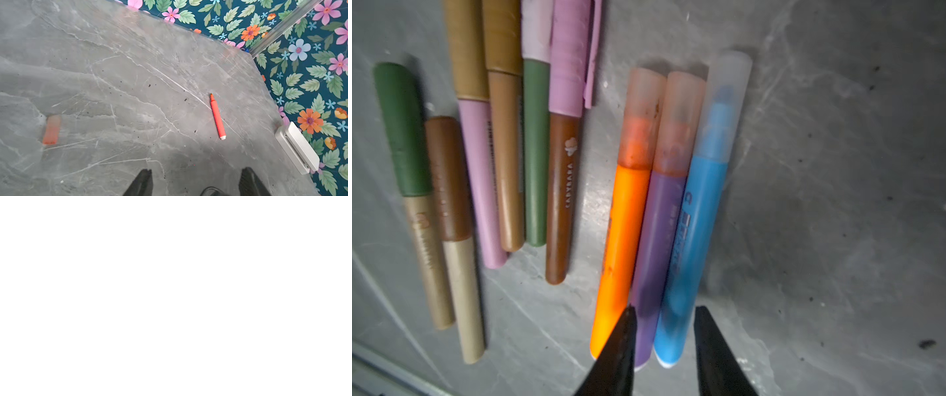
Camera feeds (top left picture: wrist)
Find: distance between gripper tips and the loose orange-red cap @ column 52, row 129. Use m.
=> It's 0.27 m.
